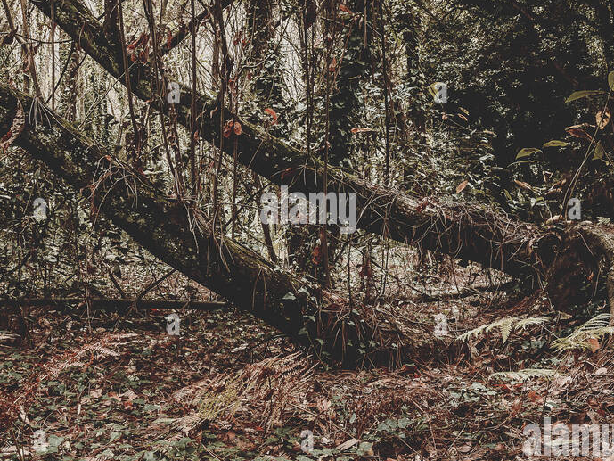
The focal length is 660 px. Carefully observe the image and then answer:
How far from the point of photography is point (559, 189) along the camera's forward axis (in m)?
5.67

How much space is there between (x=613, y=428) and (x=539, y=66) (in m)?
5.85

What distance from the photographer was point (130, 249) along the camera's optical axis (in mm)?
5821

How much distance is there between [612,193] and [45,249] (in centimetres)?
617

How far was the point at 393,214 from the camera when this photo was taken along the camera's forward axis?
526 centimetres

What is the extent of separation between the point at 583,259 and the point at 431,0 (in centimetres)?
416

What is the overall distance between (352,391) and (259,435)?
766mm

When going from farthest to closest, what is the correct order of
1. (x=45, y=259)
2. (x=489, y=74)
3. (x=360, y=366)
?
(x=489, y=74), (x=45, y=259), (x=360, y=366)

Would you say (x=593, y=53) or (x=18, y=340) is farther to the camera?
(x=593, y=53)

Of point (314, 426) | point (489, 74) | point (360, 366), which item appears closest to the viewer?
point (314, 426)

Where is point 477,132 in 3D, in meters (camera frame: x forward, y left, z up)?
(6.99, -1.80, 1.03)

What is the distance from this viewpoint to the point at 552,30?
8242 millimetres

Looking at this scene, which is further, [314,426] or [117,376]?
[117,376]

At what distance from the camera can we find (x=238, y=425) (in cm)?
385

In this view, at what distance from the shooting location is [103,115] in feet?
20.0

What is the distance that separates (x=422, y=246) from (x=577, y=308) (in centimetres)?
128

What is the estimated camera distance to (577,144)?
7.32m

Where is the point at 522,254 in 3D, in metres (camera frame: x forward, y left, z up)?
(5.48, -1.80, -0.20)

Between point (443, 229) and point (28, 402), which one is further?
point (443, 229)

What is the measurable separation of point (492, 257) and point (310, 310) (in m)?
1.66

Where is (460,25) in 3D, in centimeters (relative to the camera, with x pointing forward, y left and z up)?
(826, -191, 254)

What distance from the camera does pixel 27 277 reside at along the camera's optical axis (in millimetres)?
5870

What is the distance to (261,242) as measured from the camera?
6211 mm
